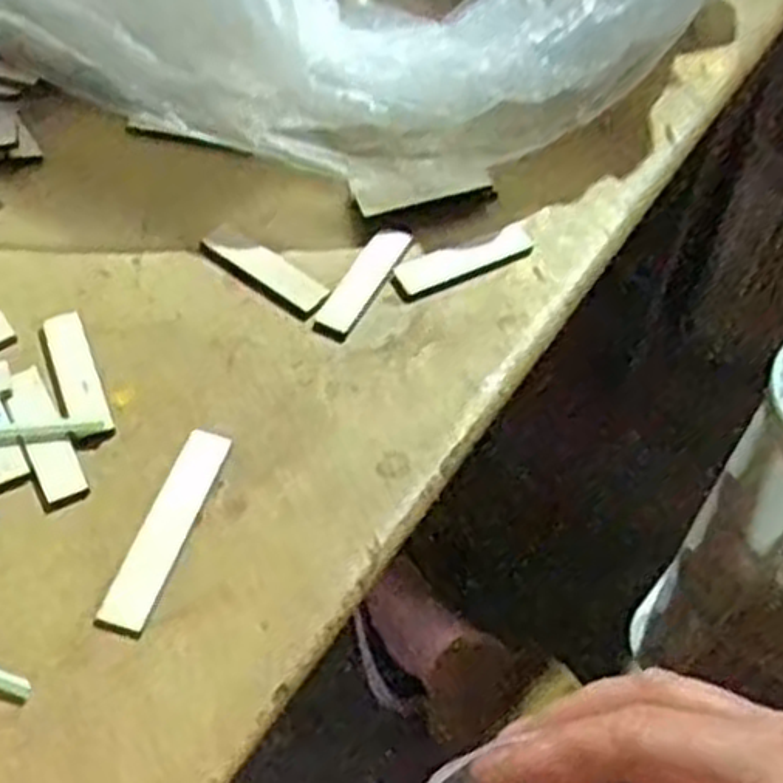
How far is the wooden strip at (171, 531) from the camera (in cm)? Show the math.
Opposite edges: (214, 433), (114, 630)
True size ≈ 7.8 cm
Apparent size = sqrt((214 - 114)^2 + (630 - 433)^2) = 221 px
Focal length ≈ 1120 px
Distance from the camera = focal length * true size / apparent size = 1120 * 7.8 / 221 = 39.5 cm
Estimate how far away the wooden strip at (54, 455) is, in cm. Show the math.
Opposite edges: (17, 372), (71, 499)
True size ≈ 5.1 cm
Apparent size = sqrt((71 - 17)^2 + (499 - 372)^2) = 138 px
Distance from the camera = focal length * true size / apparent size = 1120 * 5.1 / 138 = 41.4 cm
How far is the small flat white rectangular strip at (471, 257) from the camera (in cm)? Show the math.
Opposite edges: (395, 287), (530, 235)
True size ≈ 6.0 cm
Apparent size = sqrt((530 - 395)^2 + (287 - 235)^2) = 145 px
Distance from the camera = focal length * true size / apparent size = 1120 * 6.0 / 145 = 46.3 cm
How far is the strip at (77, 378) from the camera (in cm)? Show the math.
Opposite edges: (64, 313), (100, 430)
True size ≈ 4.7 cm
Apparent size = sqrt((100 - 64)^2 + (430 - 313)^2) = 122 px
Distance from the camera = focal length * true size / apparent size = 1120 * 4.7 / 122 = 43.1 cm
